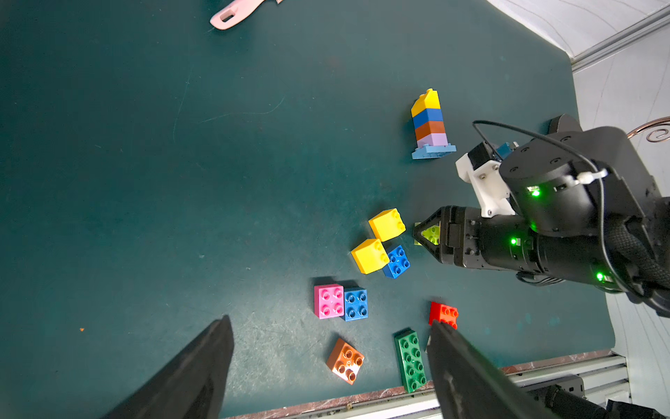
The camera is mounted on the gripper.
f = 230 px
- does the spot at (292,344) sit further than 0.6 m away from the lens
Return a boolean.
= False
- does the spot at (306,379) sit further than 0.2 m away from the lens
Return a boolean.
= True
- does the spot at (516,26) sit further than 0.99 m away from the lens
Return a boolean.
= False
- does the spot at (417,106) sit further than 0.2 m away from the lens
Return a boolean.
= True
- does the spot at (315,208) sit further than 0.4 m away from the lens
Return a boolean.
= False
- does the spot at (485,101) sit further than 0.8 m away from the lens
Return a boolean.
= False
